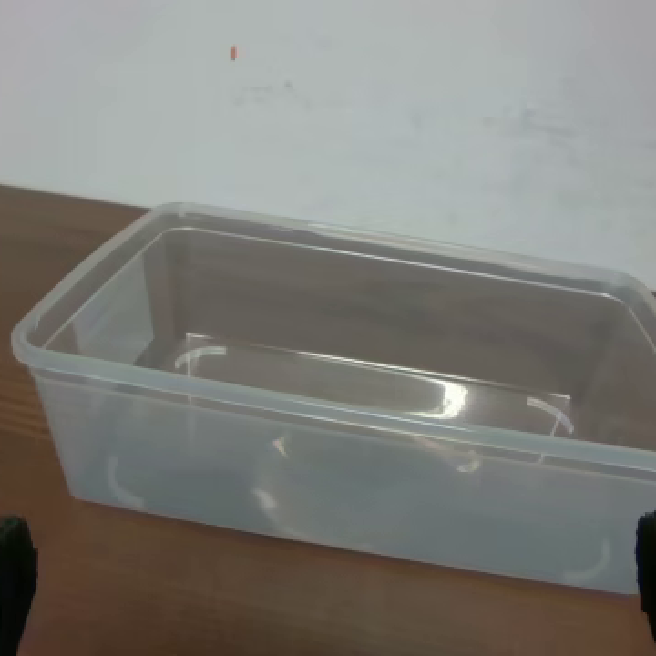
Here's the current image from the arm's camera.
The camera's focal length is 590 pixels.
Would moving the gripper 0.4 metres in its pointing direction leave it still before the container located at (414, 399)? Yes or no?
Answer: no
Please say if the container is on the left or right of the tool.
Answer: right
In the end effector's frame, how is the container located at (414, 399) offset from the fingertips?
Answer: 0.040 metres to the right / 0.149 metres down / 0.271 metres forward
